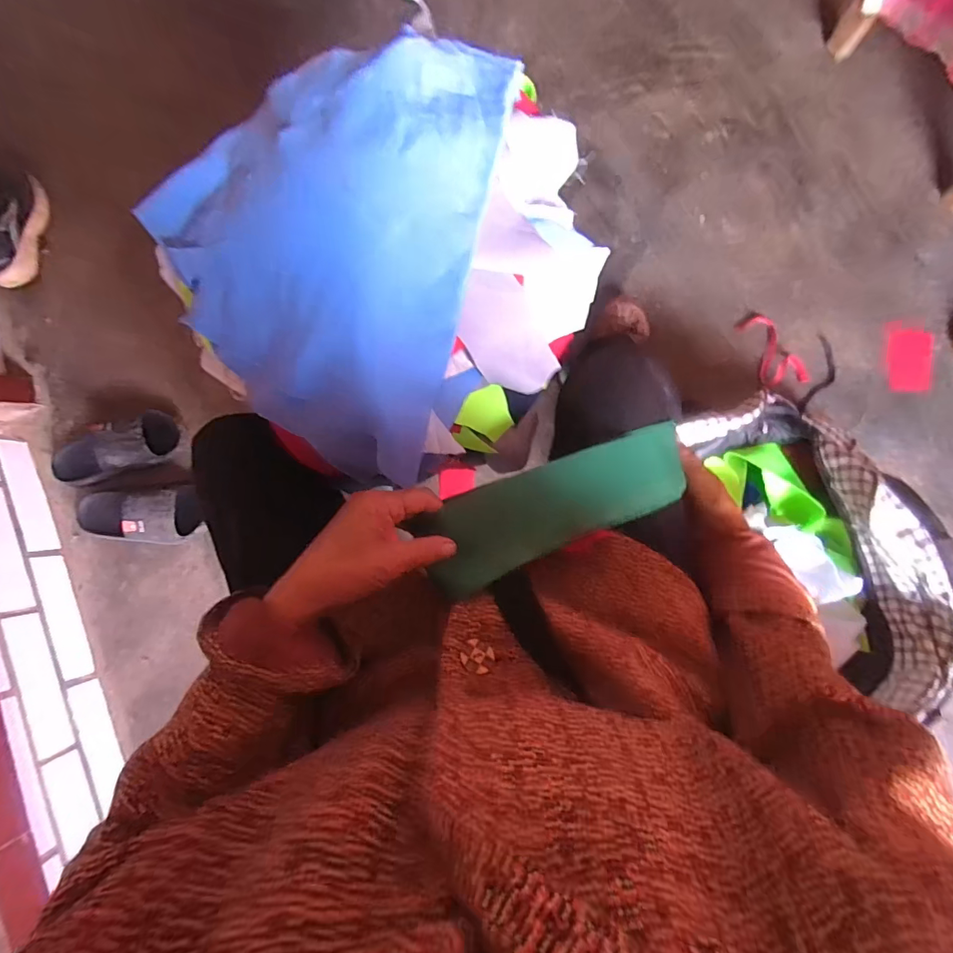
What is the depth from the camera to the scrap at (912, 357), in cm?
77.1
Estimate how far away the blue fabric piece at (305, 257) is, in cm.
33.3
